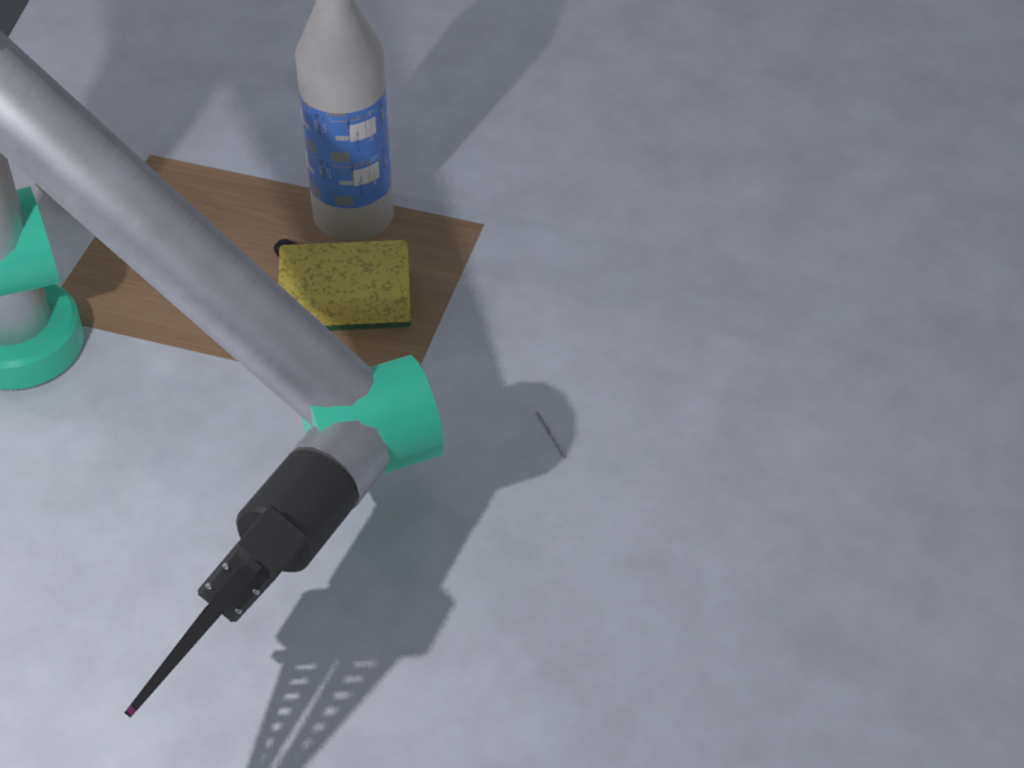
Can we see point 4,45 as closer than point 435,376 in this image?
Yes

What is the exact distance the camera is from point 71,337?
142.9cm

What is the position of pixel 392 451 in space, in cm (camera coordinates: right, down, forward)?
(-8.9, 5.0, 124.7)

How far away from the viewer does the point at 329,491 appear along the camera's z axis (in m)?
1.19

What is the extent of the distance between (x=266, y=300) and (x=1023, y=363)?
67.2cm

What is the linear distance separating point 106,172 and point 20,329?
306 mm

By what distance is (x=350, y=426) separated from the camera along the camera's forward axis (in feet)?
4.03

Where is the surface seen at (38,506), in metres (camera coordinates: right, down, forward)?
(-0.381, 0.098, 1.346)

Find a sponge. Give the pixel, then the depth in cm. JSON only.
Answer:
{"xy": [350, 282], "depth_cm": 146.1}

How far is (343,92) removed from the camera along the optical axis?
4.669 ft

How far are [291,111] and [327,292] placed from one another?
0.30m

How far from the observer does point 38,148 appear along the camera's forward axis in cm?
113.2

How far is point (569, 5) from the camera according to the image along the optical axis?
179.8 cm

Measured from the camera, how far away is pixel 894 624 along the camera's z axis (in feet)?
4.19

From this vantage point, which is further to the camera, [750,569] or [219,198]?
[219,198]

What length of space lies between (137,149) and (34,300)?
28.8 cm

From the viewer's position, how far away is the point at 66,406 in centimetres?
141.7

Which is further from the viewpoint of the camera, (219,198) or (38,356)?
(219,198)
